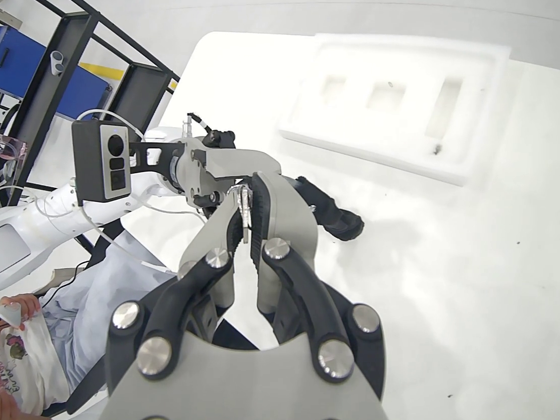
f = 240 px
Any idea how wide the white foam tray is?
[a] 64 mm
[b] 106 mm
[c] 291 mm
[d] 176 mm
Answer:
[c]
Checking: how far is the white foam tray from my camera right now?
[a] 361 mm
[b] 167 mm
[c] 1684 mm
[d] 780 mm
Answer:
[a]
